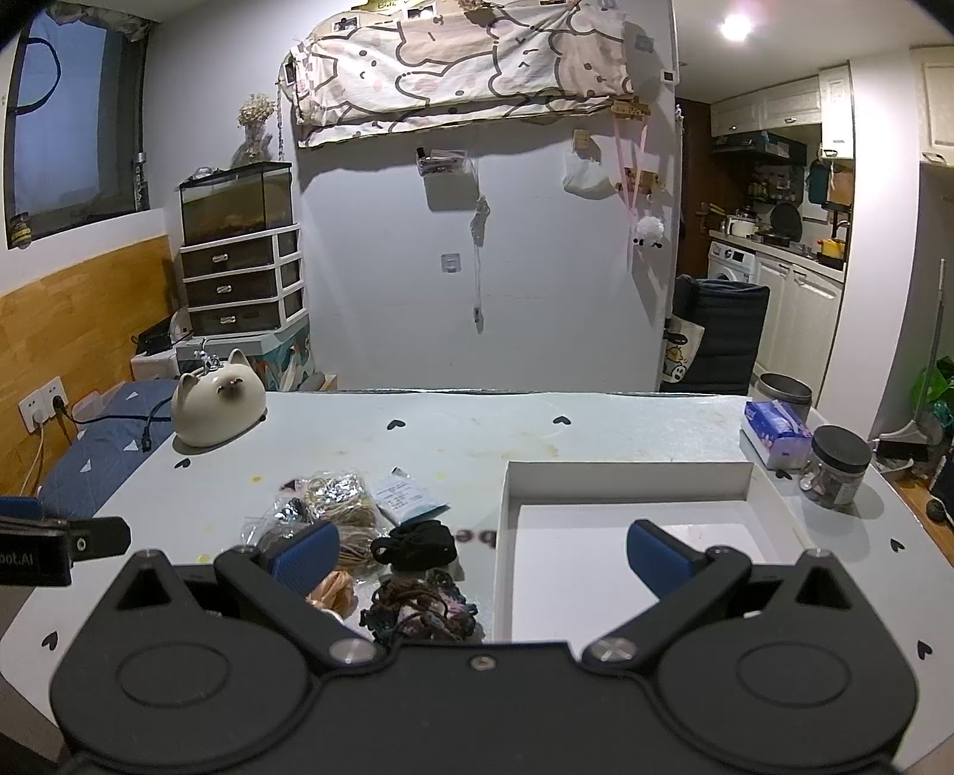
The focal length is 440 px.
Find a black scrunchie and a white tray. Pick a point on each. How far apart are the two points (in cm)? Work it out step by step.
Black scrunchie: at (418, 545), depth ≈ 40.7 cm
White tray: at (564, 582), depth ≈ 40.1 cm
Gap in the image plane ≈ 14.5 cm
Depth gap = 40.7 - 40.1 = 0.6 cm
Distance = sqrt(gap in the image plane^2 + depth gap^2) = sqrt(14.5^2 + 0.6^2) = 14.5 cm
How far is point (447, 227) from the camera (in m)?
1.202
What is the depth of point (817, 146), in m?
1.828
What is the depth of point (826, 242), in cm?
156.7
